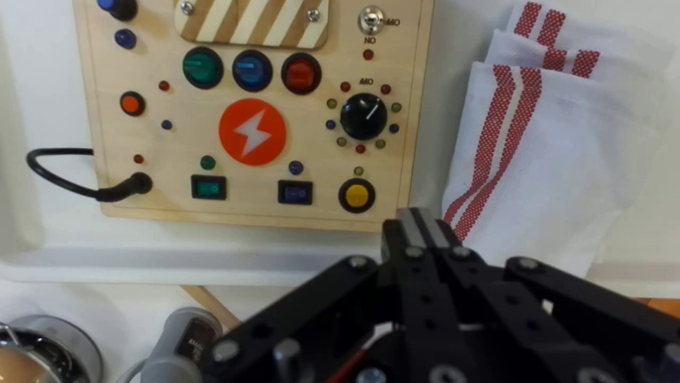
Operator: If the yellow button at [357, 192] had been mistakenly moved to exactly where the orange button at [251, 123] is, which way would it need to go back in the image, left or right?
Robot: Right.
Operator: If the robot finishes with the orange button at [251, 123] and moves on to the yellow button at [357, 192], is its sideways motion in the image to the right or left?
Robot: Right.
Operator: If I poke the red-striped cloth at [555, 144] on its left side, will it slide toward the centre of the photo?
Robot: No.
